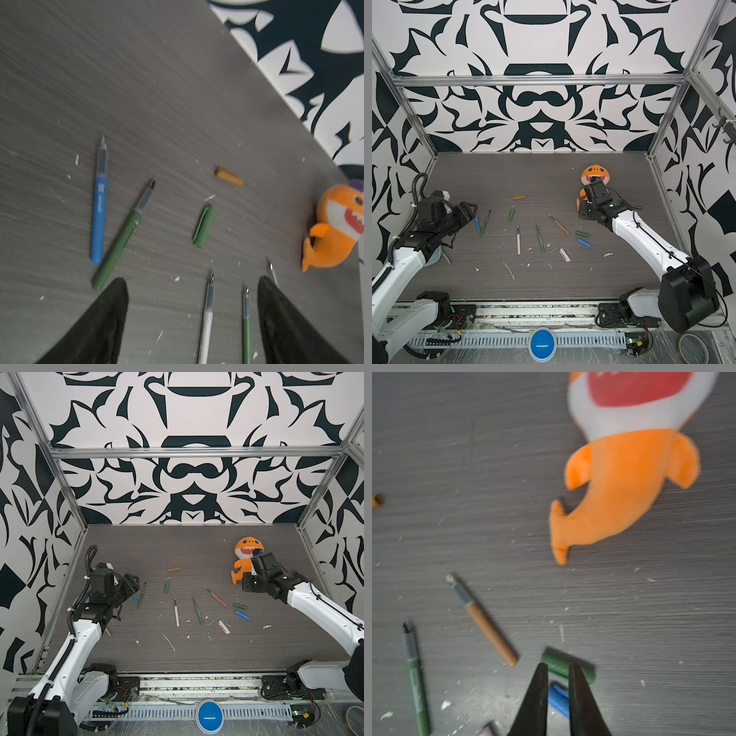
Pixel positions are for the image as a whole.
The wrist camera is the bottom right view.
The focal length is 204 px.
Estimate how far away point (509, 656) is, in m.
0.221
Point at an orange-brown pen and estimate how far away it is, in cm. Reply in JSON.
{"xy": [486, 624], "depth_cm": 22.9}
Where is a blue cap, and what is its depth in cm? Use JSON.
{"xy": [558, 700], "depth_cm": 20.7}
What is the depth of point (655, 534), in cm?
22.5
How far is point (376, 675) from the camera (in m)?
0.248
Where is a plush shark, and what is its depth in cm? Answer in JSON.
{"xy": [616, 476], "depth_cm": 17.8}
